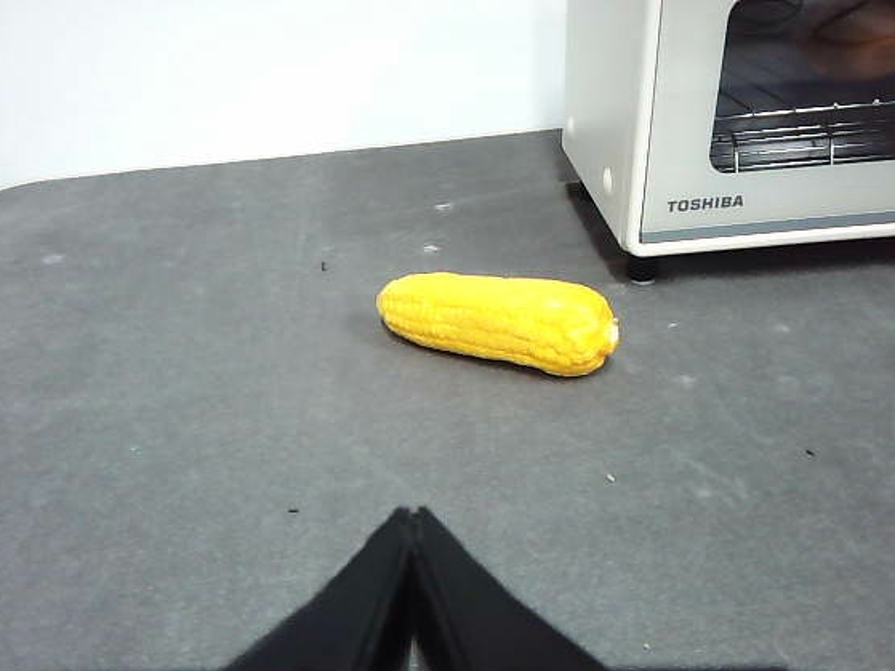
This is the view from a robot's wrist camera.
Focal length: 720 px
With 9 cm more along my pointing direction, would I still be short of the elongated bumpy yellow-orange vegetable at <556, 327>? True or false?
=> true
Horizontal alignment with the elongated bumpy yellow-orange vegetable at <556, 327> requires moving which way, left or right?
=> right
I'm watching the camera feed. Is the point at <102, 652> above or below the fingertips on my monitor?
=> below
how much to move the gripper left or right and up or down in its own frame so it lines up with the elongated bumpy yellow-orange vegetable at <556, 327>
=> right: 6.8 cm, down: 2.3 cm
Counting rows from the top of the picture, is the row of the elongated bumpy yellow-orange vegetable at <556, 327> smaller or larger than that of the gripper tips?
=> smaller
